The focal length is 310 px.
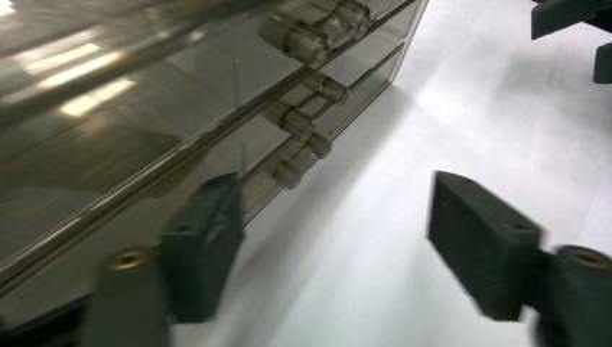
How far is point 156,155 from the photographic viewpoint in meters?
0.07

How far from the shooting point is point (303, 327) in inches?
5.12

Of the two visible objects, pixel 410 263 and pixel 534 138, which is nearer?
pixel 410 263

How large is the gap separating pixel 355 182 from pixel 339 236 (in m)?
0.04

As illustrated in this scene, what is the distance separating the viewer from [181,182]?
0.253 ft

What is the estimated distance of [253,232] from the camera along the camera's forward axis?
15.0 centimetres

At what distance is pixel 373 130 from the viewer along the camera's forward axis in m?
0.20

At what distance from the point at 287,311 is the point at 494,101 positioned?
22.2 centimetres

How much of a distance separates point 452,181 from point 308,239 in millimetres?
81

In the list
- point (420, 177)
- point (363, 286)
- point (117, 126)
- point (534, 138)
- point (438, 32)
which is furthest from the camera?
point (438, 32)

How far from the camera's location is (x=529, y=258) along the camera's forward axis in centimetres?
6.4

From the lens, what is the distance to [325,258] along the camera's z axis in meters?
0.15

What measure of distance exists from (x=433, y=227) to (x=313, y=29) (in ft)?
0.21

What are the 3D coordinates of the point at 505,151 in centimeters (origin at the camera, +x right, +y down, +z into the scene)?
(13.7, -1.6, 21.3)

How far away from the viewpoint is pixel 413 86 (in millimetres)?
237

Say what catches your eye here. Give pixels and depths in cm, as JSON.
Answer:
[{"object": "small round knob", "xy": [299, 169], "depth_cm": 13.6}]

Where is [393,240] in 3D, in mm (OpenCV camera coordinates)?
(45, 34, 160)

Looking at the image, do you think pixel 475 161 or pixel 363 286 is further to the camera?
pixel 475 161
